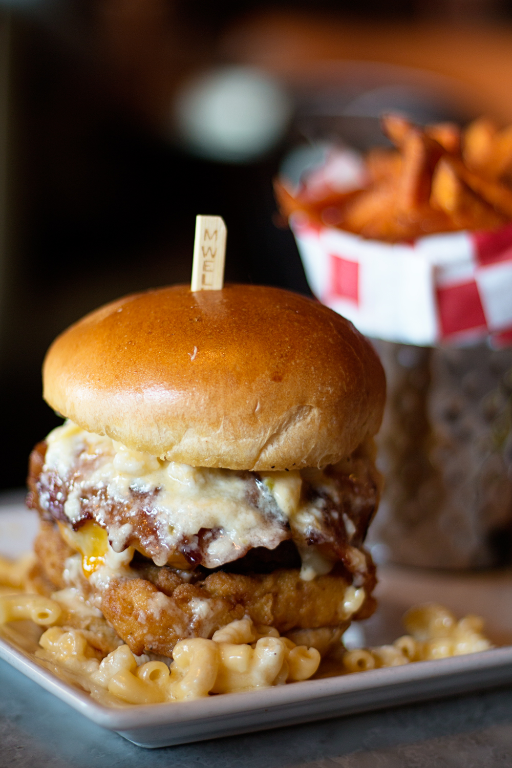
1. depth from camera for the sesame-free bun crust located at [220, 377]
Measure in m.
The sesame-free bun crust located at [220, 377] sits about 0.390 m away.
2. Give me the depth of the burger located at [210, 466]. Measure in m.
I'd say 0.393 m.
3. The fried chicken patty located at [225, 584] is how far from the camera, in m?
About 0.407 m from the camera.
